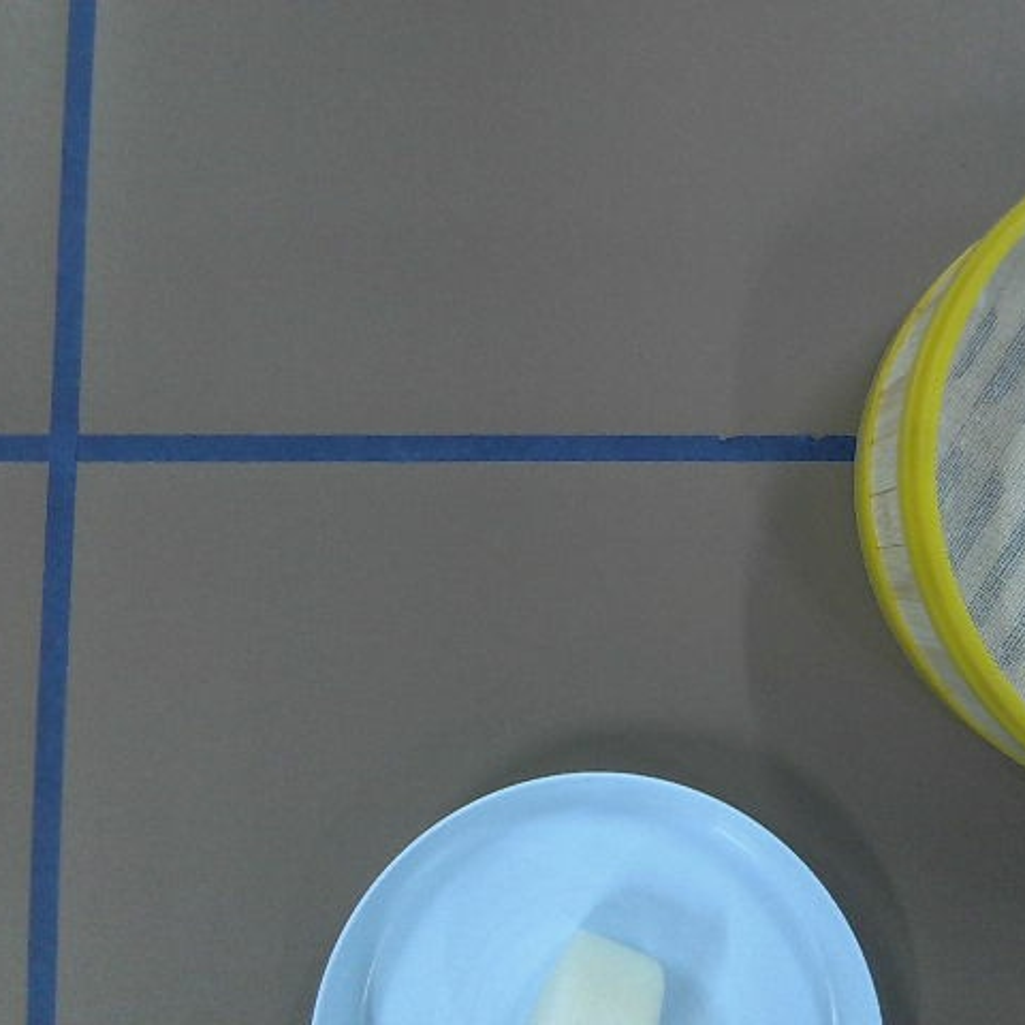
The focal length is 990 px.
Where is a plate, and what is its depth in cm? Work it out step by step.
Location: (645, 863)
Endpoints: (364, 899), (829, 899)
Apparent size = 829 - 364 = 465 px
Physical size ≈ 15.0 cm
Depth = focal length × physical size / apparent size = 990 × 15.0 / 465 = 31.9 cm
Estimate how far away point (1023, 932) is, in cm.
33.9
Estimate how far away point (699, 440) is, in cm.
35.2
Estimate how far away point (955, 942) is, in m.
0.338
